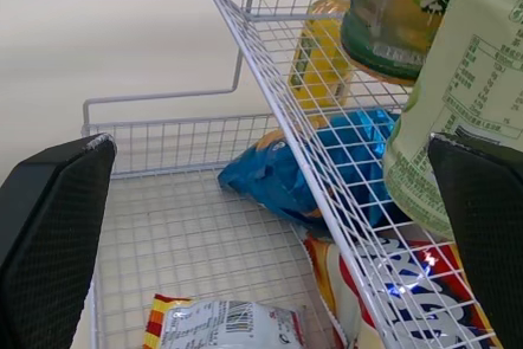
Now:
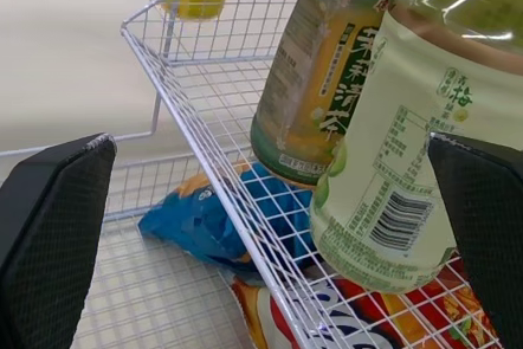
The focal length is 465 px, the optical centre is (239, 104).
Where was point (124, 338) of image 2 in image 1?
[199, 278]
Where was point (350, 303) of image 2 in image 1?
[422, 263]
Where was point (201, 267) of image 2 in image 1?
[276, 222]
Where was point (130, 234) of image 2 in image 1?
[210, 186]
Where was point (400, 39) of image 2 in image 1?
out of view
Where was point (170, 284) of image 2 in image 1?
[245, 235]
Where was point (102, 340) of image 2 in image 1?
[178, 276]
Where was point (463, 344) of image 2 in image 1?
out of view
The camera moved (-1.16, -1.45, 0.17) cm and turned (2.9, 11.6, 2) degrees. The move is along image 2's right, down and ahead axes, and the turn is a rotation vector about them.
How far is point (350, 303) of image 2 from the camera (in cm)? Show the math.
Same point in image 1: (422, 263)
Lens distortion: small
Without the rotation = (422, 263) rotated by (-2.9, -11.6, -2) degrees = (328, 275)
Disparity in y = 275 - 303 = -28 px
Pixels from centre = 275 - 104 = 171 px
Depth = (focal length * move down - pixels from centre * move ahead) / disparity = (465 * (-1.45) - 171 * 0.17) / (-28) = (-674.25 - 29.07) / (-28) = -703.32 / (-28) = 25.1 cm
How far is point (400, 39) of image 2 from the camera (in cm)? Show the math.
Same point in image 1: out of view, so can't triangulate
Depth by eye ~ 15.1 cm
